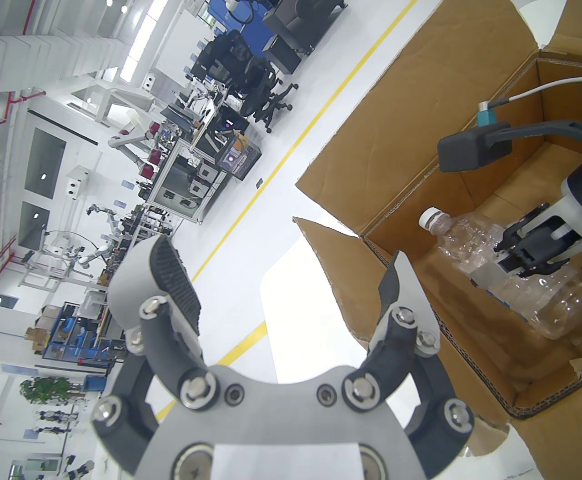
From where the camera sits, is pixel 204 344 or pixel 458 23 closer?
pixel 458 23

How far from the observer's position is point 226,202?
308.0cm

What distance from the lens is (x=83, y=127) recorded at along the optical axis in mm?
5033

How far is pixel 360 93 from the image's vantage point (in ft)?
5.64

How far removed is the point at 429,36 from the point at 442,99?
0.223ft

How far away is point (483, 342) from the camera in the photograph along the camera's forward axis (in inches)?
11.17

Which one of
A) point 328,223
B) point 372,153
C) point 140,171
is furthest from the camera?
point 140,171

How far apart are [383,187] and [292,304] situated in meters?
0.40

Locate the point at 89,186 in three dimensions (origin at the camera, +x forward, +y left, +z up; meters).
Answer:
(5.430, 5.094, 1.478)

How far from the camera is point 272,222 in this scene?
6.483 ft

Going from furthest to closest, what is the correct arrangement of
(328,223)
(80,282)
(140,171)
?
(80,282), (140,171), (328,223)

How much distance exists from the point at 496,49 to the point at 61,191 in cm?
788.3

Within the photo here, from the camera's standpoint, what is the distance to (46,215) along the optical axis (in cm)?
525.2

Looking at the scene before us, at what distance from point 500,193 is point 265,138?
2.95 metres

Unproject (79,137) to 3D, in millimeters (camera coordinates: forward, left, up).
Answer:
(5059, 5102, 2624)

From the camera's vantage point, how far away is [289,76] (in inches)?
123.07

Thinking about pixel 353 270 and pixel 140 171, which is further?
pixel 140 171

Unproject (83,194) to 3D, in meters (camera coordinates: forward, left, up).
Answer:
(5.420, 5.266, 1.264)

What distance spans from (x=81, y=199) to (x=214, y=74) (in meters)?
5.18

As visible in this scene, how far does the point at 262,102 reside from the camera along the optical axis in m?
2.72

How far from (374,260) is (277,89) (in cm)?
378.8

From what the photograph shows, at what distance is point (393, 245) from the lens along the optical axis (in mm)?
344

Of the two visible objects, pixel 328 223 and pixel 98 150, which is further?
pixel 98 150
